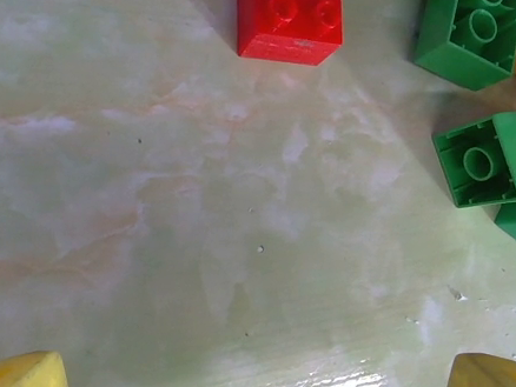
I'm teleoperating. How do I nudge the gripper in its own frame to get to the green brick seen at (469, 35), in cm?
You'd move 7.8 centimetres right, 4.3 centimetres up and 11.3 centimetres forward.
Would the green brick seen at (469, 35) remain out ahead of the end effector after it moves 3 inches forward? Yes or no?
yes
